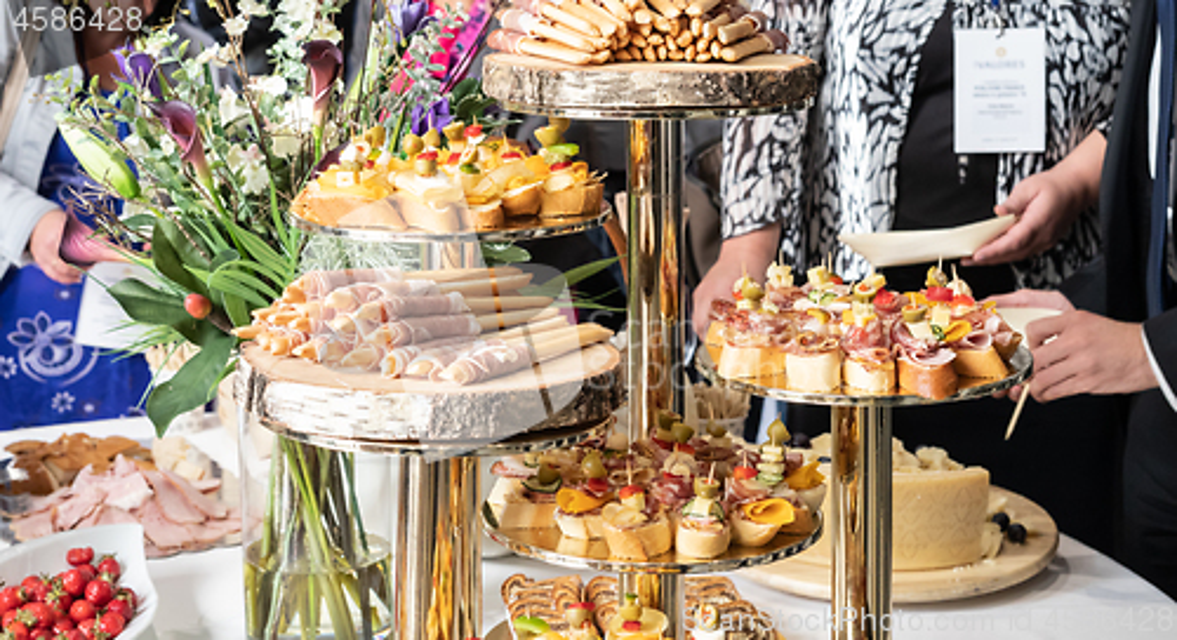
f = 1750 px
Camera distance of the bread stick at (544, 29)? A rough figure will do. Use a full sentence. Looking through the camera, the bread stick at (544, 29) is about 5 ft away.
Nearer to camera: the round wooden platter at (429, 401), or the white plate at (926, 243)? Use a full sentence. Looking at the round wooden platter at (429, 401) and the white plate at (926, 243), what sits nearer the lens is the round wooden platter.
Estimate the physical length of the round wooden platter at (429, 401) from the picture. A rough figure will do. Use a full sentence. Judging from the image, the round wooden platter at (429, 401) is about 1 ft long.
